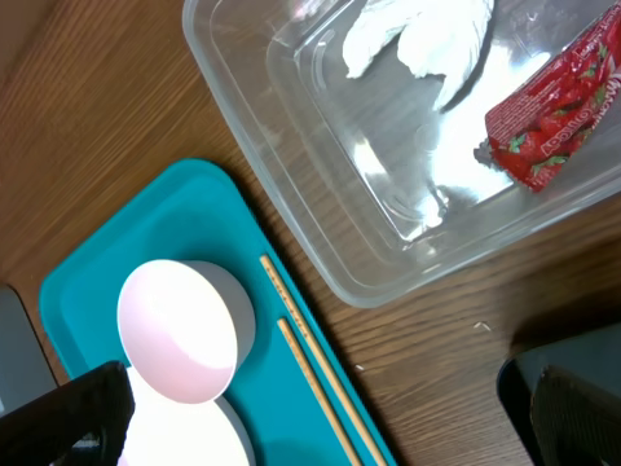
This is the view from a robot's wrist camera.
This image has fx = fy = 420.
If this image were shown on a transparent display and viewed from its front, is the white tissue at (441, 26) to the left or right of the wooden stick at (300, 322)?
right
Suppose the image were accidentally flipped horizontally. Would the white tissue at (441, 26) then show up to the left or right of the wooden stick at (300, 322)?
left
